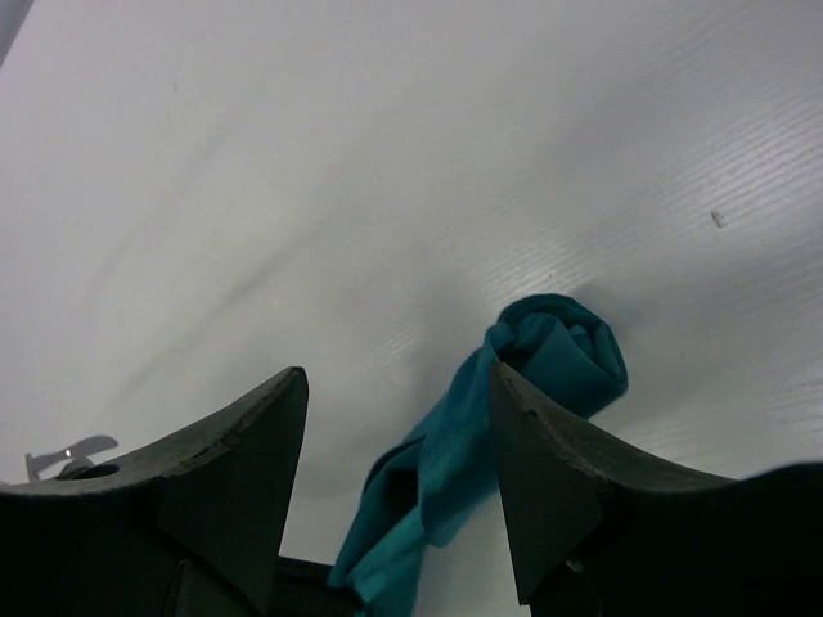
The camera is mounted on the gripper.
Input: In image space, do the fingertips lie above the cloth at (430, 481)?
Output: yes
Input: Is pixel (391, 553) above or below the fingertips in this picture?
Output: below
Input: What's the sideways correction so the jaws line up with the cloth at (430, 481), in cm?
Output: 1.0 cm to the right
